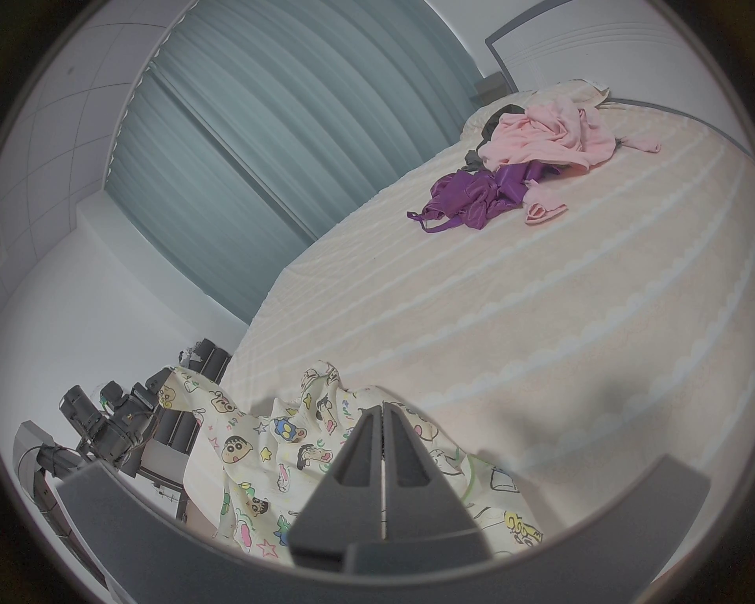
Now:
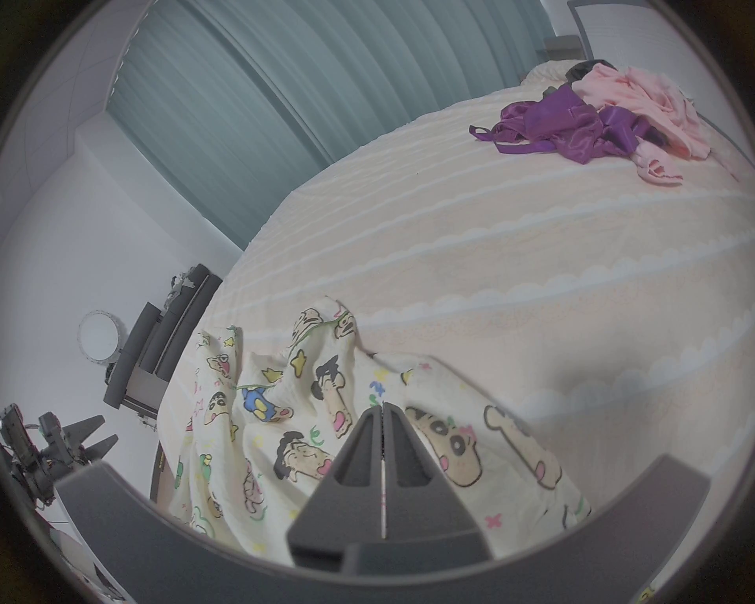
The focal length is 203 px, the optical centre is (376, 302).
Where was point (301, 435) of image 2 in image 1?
[312, 444]
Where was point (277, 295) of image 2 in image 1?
[286, 363]
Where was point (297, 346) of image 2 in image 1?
[305, 391]
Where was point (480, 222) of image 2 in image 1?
[405, 298]
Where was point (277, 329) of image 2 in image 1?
[289, 387]
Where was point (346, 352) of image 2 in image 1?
[332, 390]
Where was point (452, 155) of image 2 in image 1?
[396, 239]
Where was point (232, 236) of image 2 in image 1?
[236, 312]
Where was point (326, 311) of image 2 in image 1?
[320, 369]
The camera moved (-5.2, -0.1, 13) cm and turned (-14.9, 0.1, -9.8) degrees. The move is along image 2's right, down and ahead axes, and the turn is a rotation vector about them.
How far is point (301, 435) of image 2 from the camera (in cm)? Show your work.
Match in image 1: (312, 444)
Lens distortion: too large to triangulate
Depth ≈ 14.4 cm
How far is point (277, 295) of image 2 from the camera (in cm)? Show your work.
Match in image 1: (286, 363)
Lens distortion: small
With the camera's turn undone = (286, 363) rotated by (14.9, -0.1, 9.8) degrees = (284, 293)
Disparity in x = 284 - 277 = 7 px, too small to triangulate
Depth ≈ 33.4 cm
